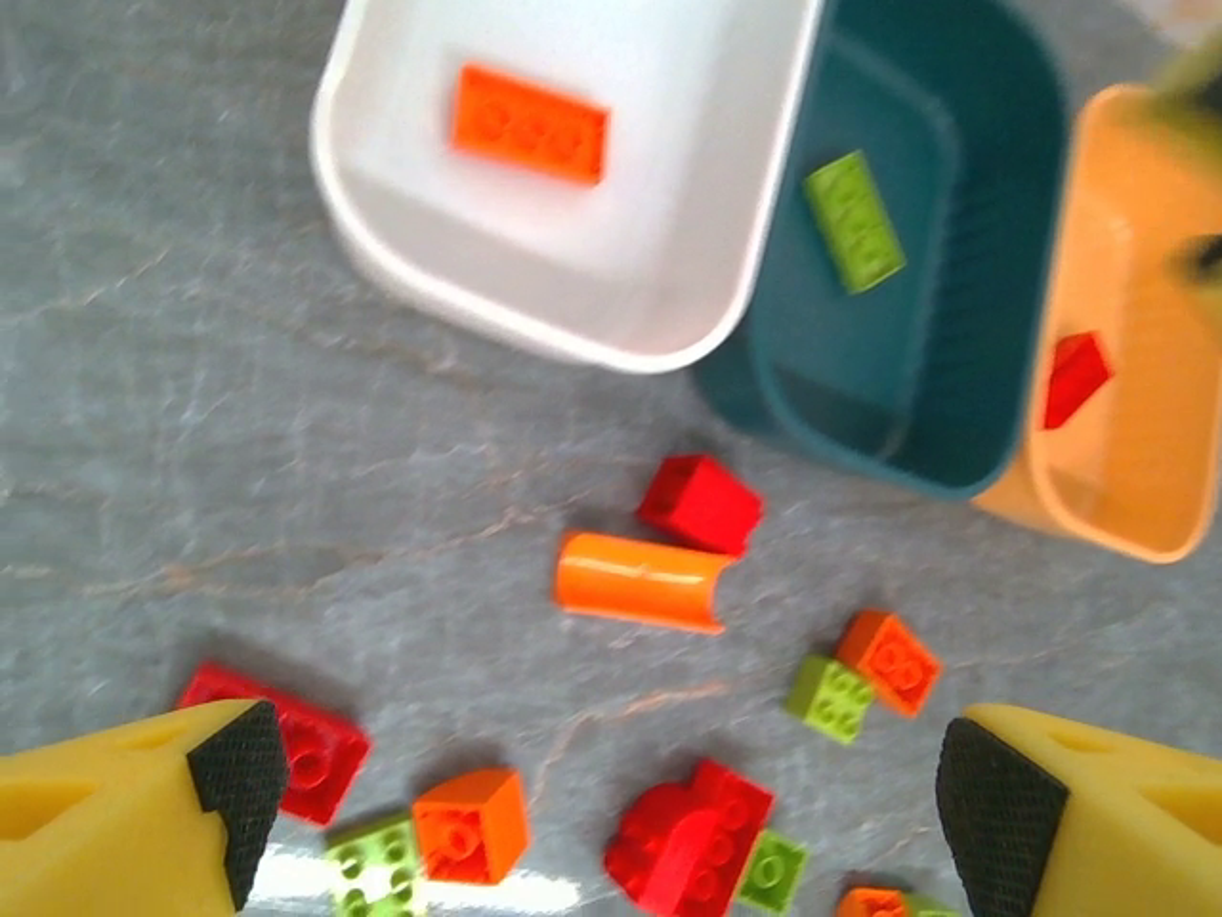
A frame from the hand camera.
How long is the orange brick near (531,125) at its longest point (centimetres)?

Probably 6.5 cm.

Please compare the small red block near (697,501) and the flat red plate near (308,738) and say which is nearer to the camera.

The flat red plate is nearer the lens.

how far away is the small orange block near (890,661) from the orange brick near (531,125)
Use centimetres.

That's roughly 30.4 cm.

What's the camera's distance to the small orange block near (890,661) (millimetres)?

377 mm.

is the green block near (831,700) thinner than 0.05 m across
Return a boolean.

True

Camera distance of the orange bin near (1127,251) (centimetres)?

Depth: 48.8 cm.

